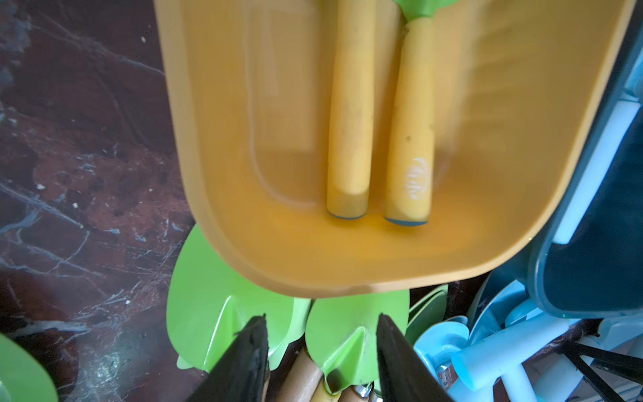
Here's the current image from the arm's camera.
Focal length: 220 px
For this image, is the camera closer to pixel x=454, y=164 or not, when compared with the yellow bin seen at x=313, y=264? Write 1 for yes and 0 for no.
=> 0
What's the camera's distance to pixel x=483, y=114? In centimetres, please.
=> That's 13.8 cm.
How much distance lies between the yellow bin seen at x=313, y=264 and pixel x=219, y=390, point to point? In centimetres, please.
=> 5.3 cm or so.
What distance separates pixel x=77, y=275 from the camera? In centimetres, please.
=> It's about 13.1 cm away.
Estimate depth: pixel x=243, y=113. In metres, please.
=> 0.120 m or so.
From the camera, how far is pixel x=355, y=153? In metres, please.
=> That's 0.119 m.
